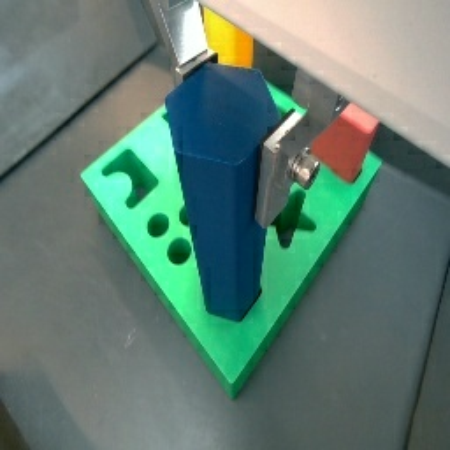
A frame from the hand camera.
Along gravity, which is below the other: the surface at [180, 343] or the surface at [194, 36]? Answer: the surface at [180, 343]
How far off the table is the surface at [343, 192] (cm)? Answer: 4.9 centimeters
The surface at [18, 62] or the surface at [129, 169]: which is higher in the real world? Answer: the surface at [18, 62]
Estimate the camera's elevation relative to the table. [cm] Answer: 26.3 centimeters
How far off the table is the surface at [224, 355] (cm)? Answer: 4.9 centimeters
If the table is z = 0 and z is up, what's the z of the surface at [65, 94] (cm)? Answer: 2.0 centimeters
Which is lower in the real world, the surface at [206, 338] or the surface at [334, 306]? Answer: the surface at [334, 306]
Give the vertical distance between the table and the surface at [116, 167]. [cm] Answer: 3.8 centimeters
